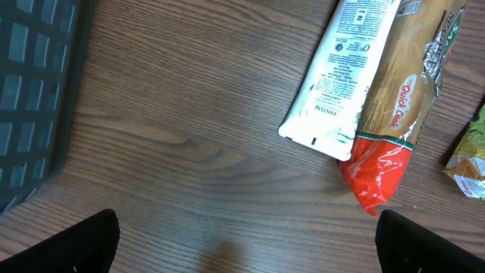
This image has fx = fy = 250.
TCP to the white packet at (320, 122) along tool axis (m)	0.156
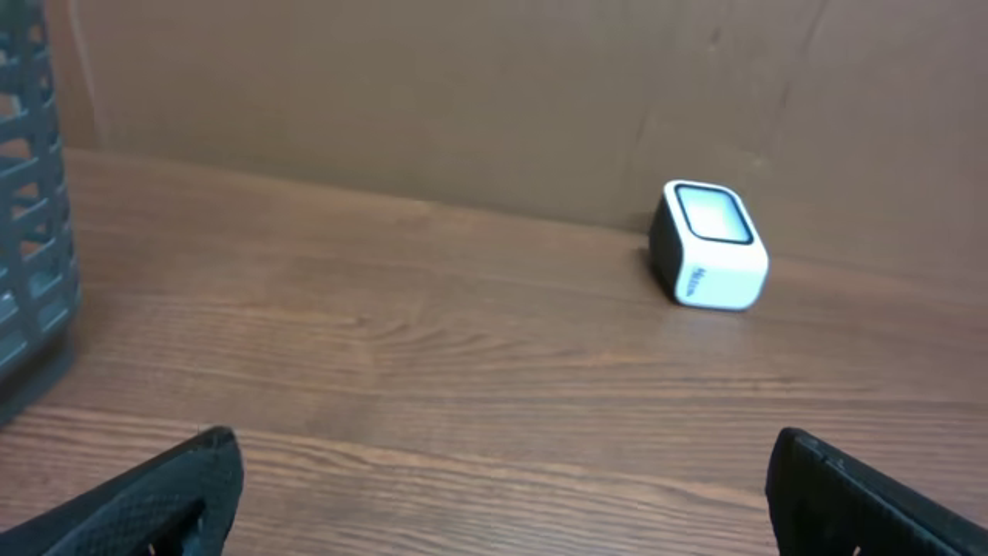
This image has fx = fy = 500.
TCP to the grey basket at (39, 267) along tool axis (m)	0.166
